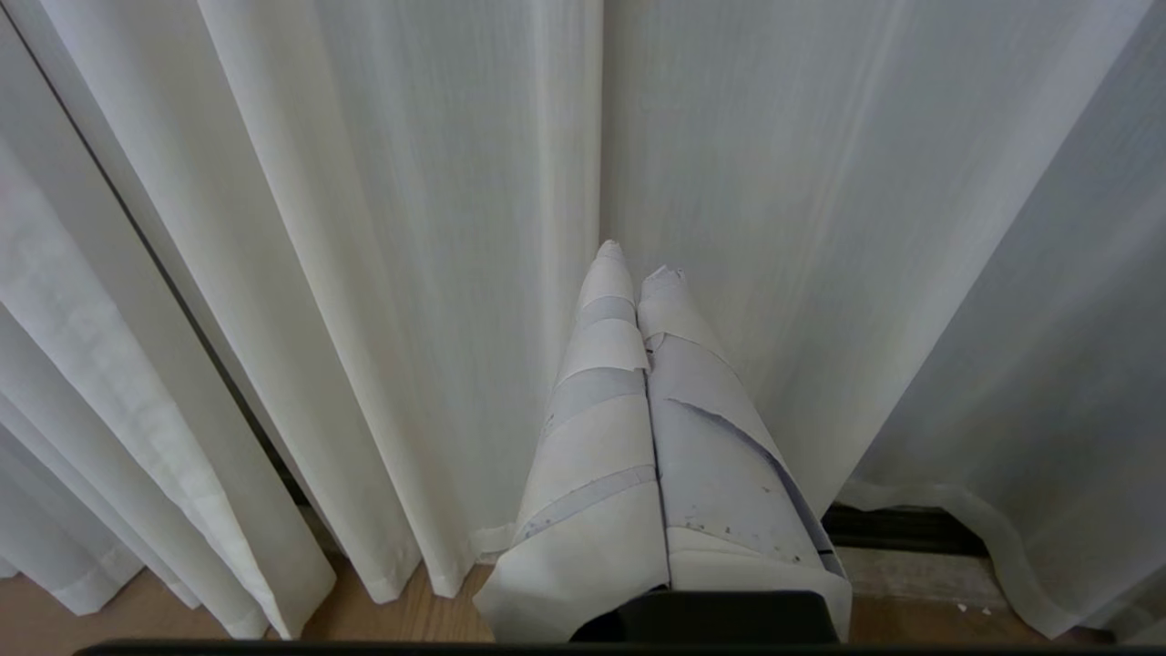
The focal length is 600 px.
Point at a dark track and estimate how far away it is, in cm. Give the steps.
Location: (902, 529)
Opposite edges: (904, 551), (907, 507)
Apparent size = sqrt((907 - 904)**2 + (551 - 507)**2) = 44 px
Actual size ~ 7.3 cm
Distance from the camera = focal length * actual size / apparent size = 600 * 7.3 / 44 = 99.5 cm
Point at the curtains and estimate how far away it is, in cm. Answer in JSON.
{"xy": [411, 274], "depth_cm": 62.9}
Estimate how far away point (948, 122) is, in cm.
46.2
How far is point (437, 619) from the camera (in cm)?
92.8
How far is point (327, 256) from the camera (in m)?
0.550
